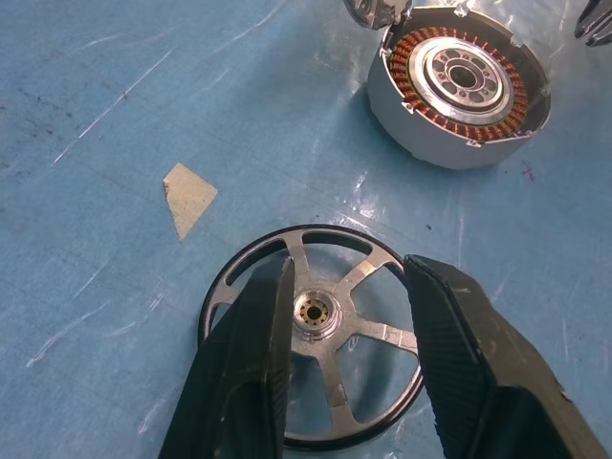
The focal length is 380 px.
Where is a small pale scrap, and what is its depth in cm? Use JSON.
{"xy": [188, 196], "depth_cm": 17.2}
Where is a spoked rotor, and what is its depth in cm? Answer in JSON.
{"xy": [316, 344], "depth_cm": 12.5}
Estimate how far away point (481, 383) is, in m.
0.060
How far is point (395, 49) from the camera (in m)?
0.194
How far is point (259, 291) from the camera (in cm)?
7.6
